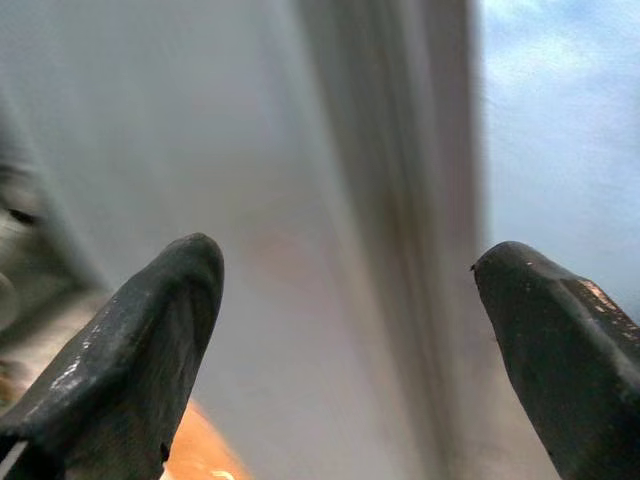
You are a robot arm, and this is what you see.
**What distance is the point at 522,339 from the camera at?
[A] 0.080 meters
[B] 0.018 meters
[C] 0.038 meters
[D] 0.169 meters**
A

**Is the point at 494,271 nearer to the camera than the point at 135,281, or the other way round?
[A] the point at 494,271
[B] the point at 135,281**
B

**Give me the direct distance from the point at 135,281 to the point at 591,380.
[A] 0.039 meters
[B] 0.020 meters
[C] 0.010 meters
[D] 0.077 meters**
D

